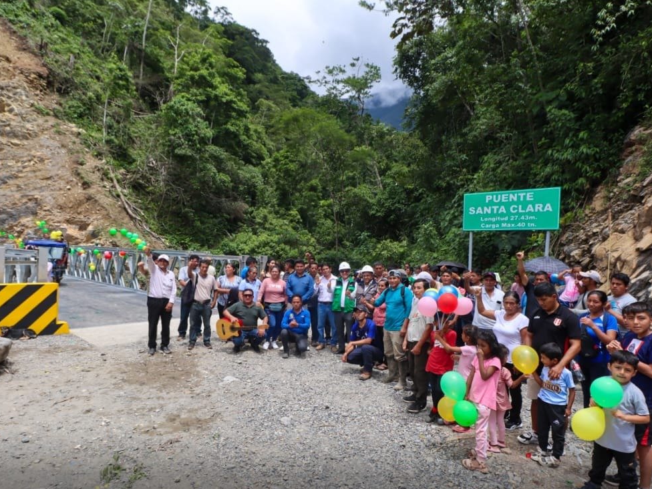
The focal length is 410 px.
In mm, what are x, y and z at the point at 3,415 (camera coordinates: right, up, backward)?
(-3257, -1732, -4253)

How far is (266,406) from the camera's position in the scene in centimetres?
474

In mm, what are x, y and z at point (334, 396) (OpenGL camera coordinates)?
(109, -1904, -5133)

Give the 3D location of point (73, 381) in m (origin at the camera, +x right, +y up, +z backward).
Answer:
(-3.18, -1.73, -5.29)

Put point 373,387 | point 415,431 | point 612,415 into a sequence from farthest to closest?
1. point 373,387
2. point 415,431
3. point 612,415

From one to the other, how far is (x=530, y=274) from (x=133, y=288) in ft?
37.8

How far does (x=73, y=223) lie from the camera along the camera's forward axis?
18.0 metres

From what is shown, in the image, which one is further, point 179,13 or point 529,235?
point 179,13

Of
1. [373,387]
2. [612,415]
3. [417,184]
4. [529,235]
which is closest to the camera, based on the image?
[612,415]

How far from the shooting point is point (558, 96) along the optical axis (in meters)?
10.7

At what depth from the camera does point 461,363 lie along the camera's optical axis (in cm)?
414

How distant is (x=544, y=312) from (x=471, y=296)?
90.3 inches

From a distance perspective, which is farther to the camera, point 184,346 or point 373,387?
point 184,346

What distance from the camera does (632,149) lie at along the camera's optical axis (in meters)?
9.13

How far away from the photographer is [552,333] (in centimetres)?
362

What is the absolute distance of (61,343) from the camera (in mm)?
6888

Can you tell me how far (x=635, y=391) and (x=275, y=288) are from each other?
18.1 feet

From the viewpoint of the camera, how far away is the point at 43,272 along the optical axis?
7513mm

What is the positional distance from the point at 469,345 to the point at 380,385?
1957 mm

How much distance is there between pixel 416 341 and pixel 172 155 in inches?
741

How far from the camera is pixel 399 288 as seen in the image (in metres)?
5.55

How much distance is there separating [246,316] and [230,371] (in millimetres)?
1236

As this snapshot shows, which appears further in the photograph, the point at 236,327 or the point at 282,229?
the point at 282,229
